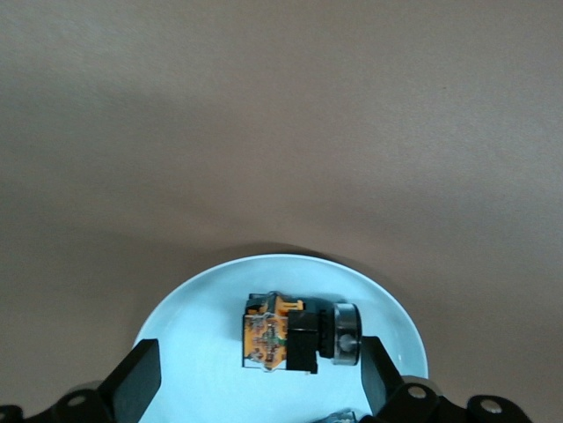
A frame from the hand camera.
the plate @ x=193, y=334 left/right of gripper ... Left.
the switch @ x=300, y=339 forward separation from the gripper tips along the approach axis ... 2.3 cm.
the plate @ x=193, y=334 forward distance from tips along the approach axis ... 5.1 cm.
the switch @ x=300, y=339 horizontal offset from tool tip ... Right by 1.9 cm.
